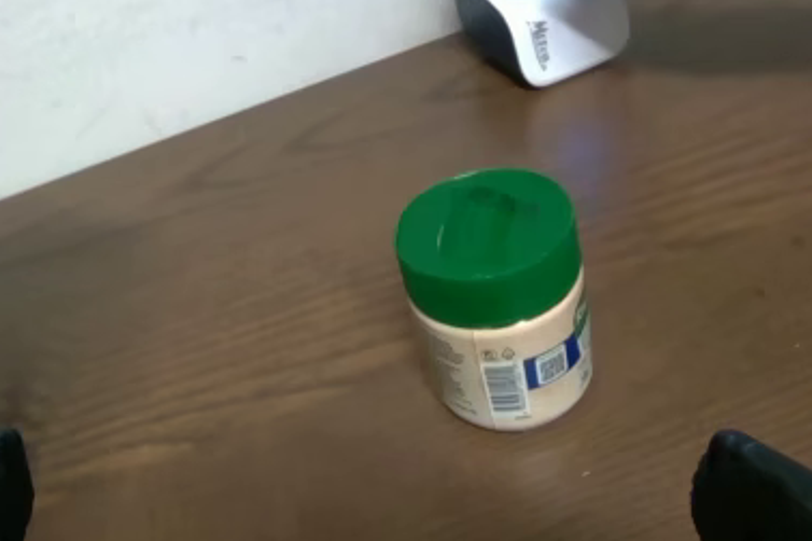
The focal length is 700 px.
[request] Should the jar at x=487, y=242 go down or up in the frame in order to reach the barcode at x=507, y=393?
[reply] Down.
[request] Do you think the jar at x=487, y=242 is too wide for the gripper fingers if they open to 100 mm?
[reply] No.
